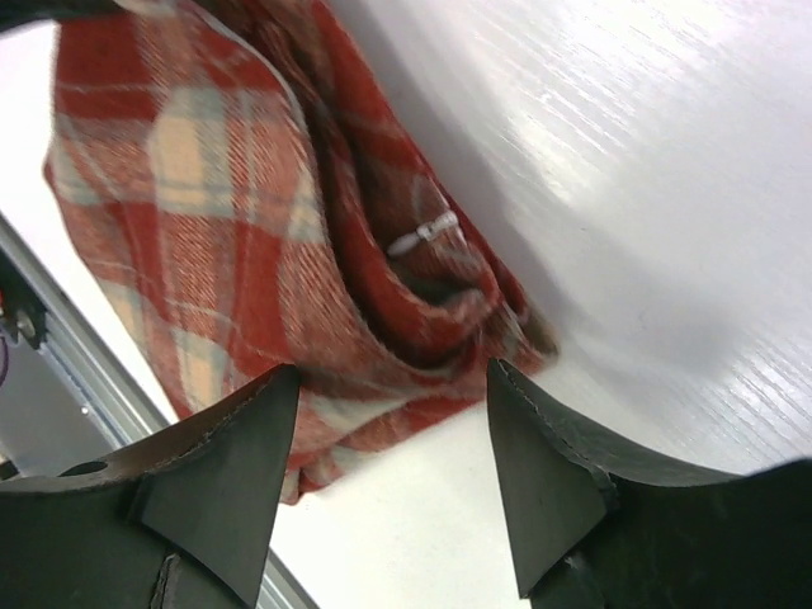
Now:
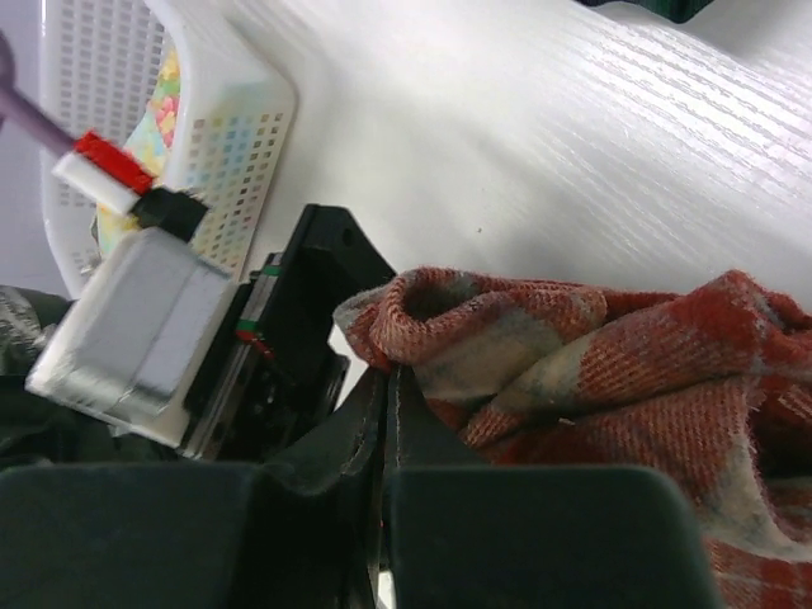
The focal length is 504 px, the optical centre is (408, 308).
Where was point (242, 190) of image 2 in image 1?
out of view
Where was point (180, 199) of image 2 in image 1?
moved
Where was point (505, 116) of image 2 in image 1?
out of view
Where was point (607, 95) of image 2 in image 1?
out of view
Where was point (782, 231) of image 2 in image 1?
out of view
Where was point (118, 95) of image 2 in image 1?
out of view
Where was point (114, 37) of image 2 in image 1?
out of view
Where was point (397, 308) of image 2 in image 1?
out of view
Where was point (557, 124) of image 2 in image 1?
out of view
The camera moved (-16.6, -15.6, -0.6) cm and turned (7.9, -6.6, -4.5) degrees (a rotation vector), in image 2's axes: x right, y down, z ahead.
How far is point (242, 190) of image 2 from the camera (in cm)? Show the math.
Match in image 1: out of view, so can't triangulate
Depth: about 39.0 cm
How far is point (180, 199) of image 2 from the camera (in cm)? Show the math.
Match in image 1: it moved, so can't triangulate
Depth: about 13.2 cm
